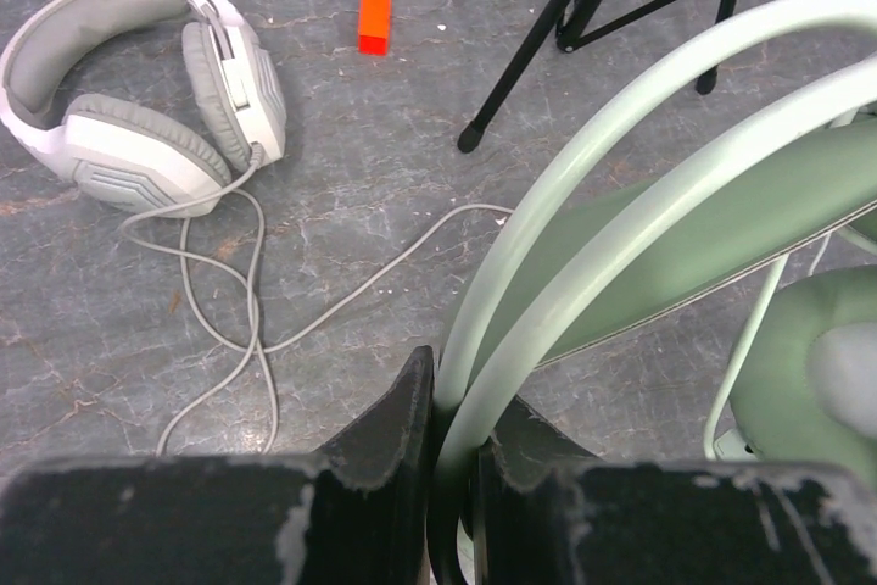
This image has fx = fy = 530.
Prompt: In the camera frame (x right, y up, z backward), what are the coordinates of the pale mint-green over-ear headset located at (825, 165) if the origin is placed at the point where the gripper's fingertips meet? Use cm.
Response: (7.7, 4.5, 4.3)

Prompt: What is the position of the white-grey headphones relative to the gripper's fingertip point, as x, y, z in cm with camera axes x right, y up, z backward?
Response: (-20.4, 10.5, -18.1)

